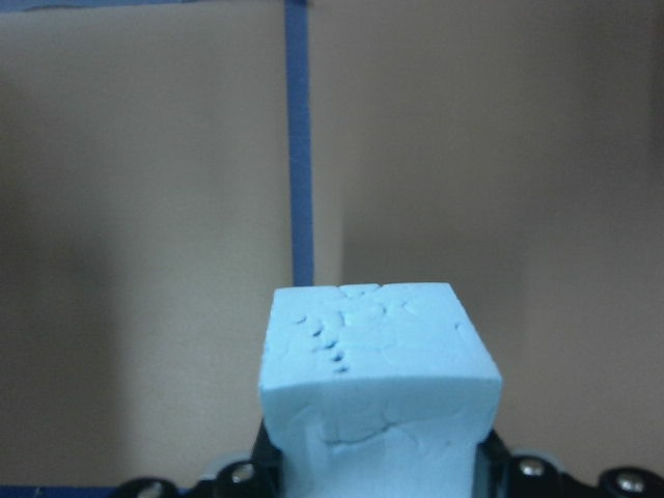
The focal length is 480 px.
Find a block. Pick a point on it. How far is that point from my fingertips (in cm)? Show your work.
Where the fingertips would meet: pixel (369, 422), depth: about 16.0 cm
Block: pixel (379, 384), depth: about 11.8 cm
Ahead = object depth - fingertip depth = 11.8 - 16.0 = -4.2 cm
Right of the fingertips: about -0.1 cm
Down from the fingertips: about -2.4 cm
Straight-line distance = sqrt(ahead^2 + right^2 + down^2) = sqrt((-4.2)^2 + (-0.1)^2 + (-2.4)^2) = 4.8 cm
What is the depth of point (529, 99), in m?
0.207
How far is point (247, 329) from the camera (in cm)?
22.8
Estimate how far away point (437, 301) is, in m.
0.158
